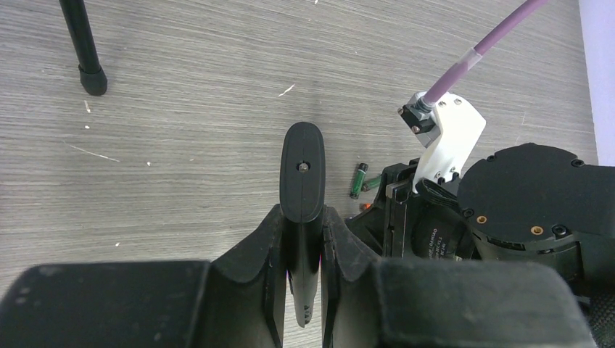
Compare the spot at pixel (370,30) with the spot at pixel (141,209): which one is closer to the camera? spot at pixel (141,209)
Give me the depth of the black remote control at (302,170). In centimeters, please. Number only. 10.2
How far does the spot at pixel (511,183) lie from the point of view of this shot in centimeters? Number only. 14.7
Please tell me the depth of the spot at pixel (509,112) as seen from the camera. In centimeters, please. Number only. 51.6
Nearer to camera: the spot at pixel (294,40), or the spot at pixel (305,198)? spot at pixel (305,198)
